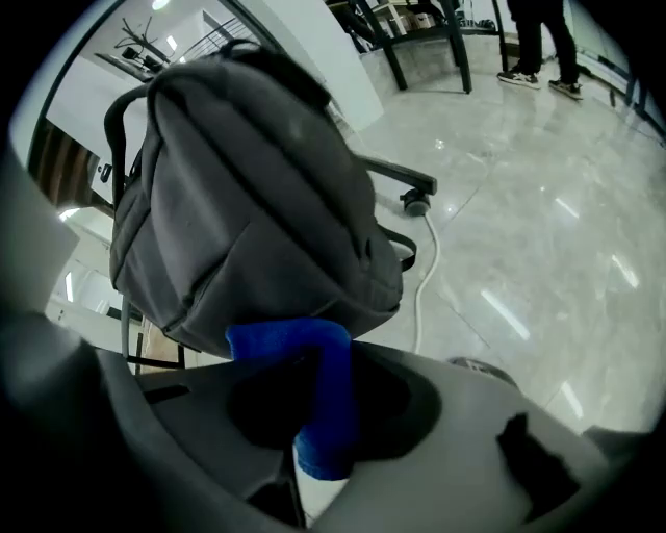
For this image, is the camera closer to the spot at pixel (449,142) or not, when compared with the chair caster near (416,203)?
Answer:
No.
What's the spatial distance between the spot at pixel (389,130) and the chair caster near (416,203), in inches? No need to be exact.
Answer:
20
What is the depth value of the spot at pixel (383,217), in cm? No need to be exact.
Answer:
38
